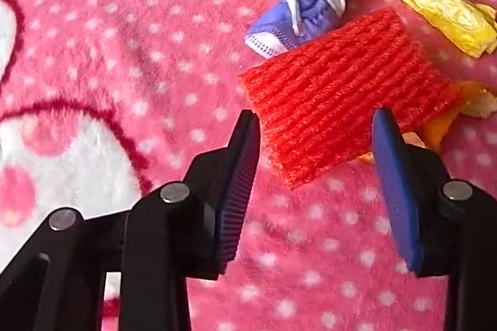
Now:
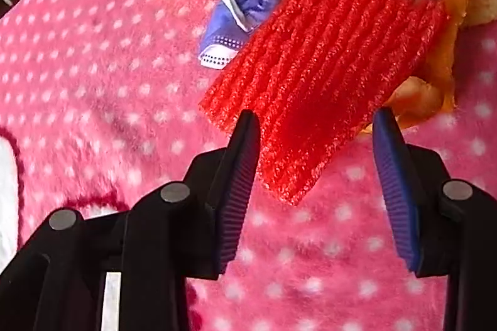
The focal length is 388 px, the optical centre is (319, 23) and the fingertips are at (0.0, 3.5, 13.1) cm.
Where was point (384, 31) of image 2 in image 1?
[411, 89]
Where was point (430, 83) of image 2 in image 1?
[424, 142]
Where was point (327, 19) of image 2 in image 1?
[372, 59]
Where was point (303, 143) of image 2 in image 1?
[321, 144]
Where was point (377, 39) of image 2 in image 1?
[403, 92]
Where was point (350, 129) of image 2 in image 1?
[360, 150]
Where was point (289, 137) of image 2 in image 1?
[310, 135]
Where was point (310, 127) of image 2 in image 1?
[331, 135]
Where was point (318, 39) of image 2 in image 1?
[360, 71]
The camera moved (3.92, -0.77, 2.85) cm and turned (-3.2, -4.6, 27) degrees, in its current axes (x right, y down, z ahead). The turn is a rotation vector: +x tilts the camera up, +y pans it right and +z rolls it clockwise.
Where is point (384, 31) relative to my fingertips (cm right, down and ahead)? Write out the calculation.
In image 1: (411, 89)
Lens distortion: small
With the camera's turn undone = (411, 89) rotated by (3.2, 4.6, -27) degrees = (459, 12)
Disparity in x = 459 - 384 = 75 px
Pixels from centre = 459 - 319 = 140 px
Depth = (focal length * move right - pixels from centre * move ahead) / disparity = (388 * 3.92 - 140 * 2.85) / 75 = (1520.96 - 399) / 75 = 1121.96 / 75 = 15.0 cm
Right of the camera = (x - centre x) * depth / focal length = (384 - 319) * 15.0 / 388 = 2.5 cm
Down from the camera = (y - centre y) * depth / focal length = (31 - 23) * 15.0 / 388 = 0.3 cm
From the fingertips = (right, down, depth) - fingertips = (2.5, 0.3, 15.0) - (0.0, 3.5, 13.1) = (2.5, -3.2, 1.9) cm
Between the fingers? no
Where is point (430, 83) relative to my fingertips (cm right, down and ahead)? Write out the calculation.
In image 1: (424, 142)
Lens distortion: too large to triangulate
Depth by eye ~ 14.3 cm
Right of the camera ~ 4.3 cm
Down from the camera ~ 2.3 cm
From the fingertips = (right, down, depth) - fingertips = (4.3, 2.3, 14.3) - (0.0, 3.5, 13.1) = (4.3, -1.2, 1.2) cm
Between the fingers? maybe
